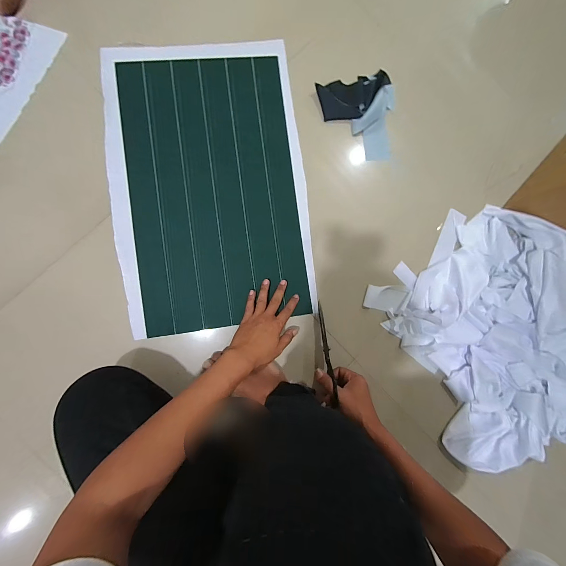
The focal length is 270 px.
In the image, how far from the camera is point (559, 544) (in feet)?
2.597

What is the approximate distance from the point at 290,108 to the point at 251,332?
50.8cm

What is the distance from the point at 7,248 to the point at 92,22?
1.808 feet

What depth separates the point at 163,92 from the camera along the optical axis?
59.6cm

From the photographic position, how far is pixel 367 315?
61.6 cm

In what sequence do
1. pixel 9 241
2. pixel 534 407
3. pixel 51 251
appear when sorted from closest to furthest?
pixel 534 407 → pixel 9 241 → pixel 51 251

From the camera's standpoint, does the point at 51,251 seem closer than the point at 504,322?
No

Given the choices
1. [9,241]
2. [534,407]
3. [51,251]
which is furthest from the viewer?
[51,251]

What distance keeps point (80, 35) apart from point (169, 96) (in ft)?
0.766

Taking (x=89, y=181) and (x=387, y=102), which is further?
(x=89, y=181)

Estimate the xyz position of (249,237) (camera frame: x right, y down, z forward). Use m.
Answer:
(-0.075, -0.101, 0.602)

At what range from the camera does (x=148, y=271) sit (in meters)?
0.580

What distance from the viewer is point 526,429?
1.904ft

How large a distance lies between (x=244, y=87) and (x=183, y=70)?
14.0 cm

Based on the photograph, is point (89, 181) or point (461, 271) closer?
point (461, 271)

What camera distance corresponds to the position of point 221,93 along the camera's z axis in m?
0.604

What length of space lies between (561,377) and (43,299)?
3.692ft

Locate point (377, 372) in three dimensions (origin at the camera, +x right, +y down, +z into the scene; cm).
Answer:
(21.6, 20.2, 61.2)

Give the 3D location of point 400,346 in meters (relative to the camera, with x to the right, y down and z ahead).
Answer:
(0.270, 0.147, 0.621)

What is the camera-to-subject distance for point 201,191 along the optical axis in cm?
59.6

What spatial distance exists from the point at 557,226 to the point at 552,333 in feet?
0.756

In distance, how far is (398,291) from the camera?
61.5 centimetres

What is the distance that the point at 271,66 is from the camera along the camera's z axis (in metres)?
0.615
